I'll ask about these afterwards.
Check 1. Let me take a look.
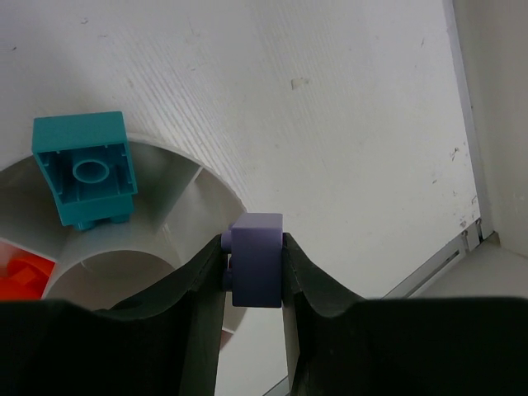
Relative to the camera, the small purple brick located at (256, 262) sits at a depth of one hundred twenty-three millimetres.
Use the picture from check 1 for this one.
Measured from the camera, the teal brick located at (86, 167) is one hundred thirty-five millimetres away.
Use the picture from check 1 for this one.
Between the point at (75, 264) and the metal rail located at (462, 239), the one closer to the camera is the point at (75, 264).
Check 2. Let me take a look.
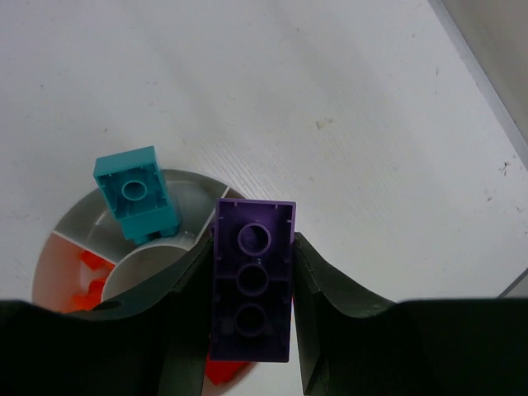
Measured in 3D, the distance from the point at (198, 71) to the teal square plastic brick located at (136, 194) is one hundred sixty millimetres.
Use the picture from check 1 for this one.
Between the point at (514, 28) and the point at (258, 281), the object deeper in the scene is the point at (514, 28).
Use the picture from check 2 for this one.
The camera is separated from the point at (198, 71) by two hundred eighty-nine millimetres.
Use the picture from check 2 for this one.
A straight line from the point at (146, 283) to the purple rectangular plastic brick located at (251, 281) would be forty-seven millimetres long.
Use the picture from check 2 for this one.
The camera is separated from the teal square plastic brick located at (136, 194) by one hundred seventy-six millimetres.
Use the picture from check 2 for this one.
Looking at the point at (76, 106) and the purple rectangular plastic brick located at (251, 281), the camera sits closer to the purple rectangular plastic brick located at (251, 281).
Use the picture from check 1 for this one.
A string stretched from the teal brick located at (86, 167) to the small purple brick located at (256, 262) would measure eighty-one millimetres.
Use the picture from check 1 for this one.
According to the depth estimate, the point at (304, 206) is three hundred eight millimetres from the camera.
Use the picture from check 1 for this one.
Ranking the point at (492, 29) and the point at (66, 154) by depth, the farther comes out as the point at (492, 29).
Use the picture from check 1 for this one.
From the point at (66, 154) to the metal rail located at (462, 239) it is four hundred eighty-one millimetres.
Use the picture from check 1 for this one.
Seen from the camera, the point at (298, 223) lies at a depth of three hundred ten millimetres.
